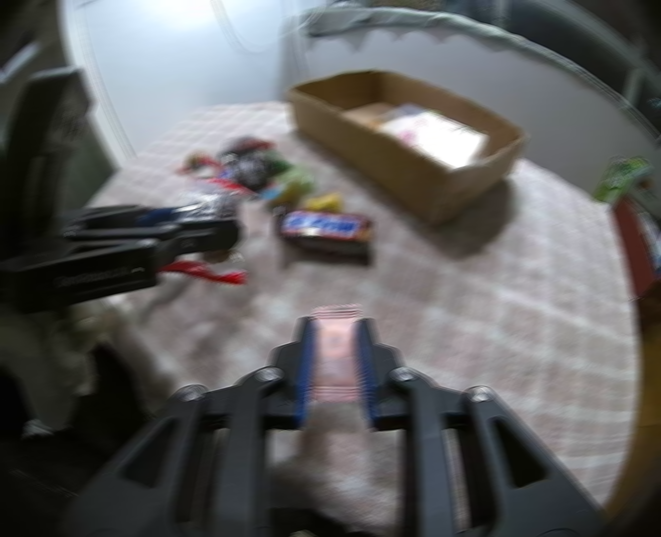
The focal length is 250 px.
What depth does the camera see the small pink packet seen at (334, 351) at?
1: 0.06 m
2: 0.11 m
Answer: 2
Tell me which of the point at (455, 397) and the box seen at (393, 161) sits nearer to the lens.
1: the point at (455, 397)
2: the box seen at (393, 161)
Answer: 1
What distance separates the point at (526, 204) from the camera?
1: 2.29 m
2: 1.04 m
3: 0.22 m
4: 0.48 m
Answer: 3
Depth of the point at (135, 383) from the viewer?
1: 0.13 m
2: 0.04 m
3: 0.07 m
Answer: 1
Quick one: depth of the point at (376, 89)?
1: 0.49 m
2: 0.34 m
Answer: 2
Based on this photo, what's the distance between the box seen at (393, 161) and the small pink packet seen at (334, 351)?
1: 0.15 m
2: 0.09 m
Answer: 1
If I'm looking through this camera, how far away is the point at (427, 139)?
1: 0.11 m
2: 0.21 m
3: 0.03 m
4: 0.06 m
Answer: 2
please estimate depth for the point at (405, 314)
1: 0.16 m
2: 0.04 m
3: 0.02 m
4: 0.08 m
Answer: 1
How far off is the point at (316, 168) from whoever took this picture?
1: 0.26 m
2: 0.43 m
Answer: 1
